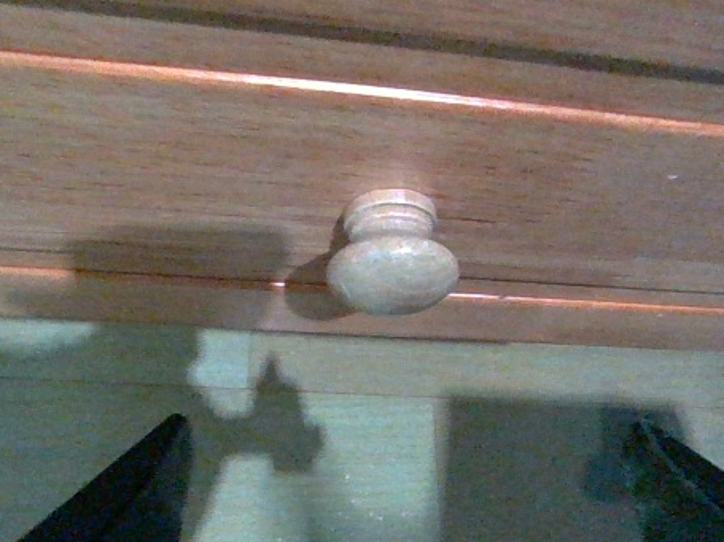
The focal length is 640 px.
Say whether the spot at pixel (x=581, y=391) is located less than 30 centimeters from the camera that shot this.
No.
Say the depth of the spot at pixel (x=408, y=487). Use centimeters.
42.3 centimeters.
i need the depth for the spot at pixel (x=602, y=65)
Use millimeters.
102 millimeters.
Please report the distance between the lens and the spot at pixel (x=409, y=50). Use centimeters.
9.8 centimeters.
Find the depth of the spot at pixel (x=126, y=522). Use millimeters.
75 millimeters.
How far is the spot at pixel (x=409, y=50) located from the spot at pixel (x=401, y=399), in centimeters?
37.1 centimeters.
